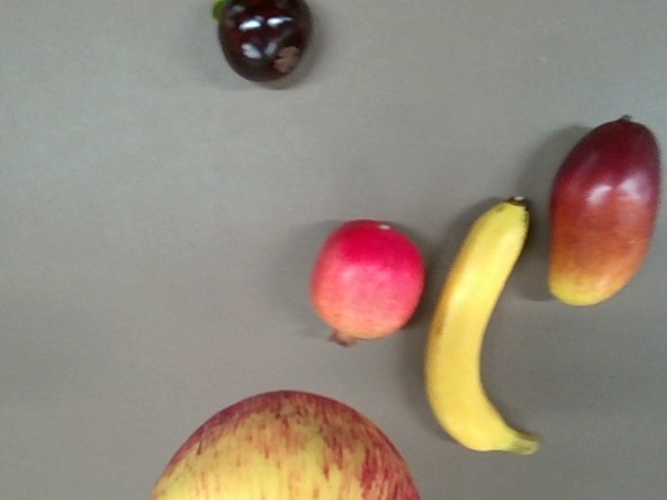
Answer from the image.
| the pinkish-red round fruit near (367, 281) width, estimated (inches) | 3 |
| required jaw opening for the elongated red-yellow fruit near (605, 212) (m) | 0.07 |
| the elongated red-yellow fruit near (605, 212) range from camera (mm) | 382 |
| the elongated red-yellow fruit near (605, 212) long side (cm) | 11 |
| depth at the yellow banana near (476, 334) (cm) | 43 |
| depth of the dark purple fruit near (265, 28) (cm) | 37 |
